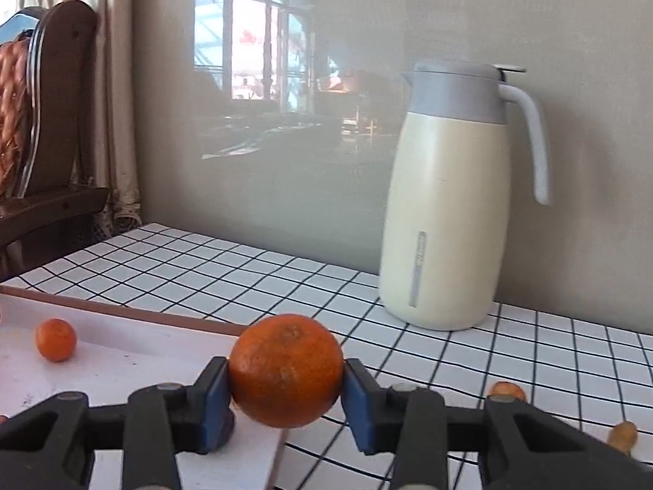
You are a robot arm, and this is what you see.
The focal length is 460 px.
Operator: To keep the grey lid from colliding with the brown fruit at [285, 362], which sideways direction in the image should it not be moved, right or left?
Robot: left
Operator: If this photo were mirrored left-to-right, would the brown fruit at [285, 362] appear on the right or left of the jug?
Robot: right
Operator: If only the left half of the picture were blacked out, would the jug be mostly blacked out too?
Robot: no
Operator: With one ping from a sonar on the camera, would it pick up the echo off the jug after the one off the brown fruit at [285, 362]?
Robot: yes
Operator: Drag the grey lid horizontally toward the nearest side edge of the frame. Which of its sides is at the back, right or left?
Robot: left
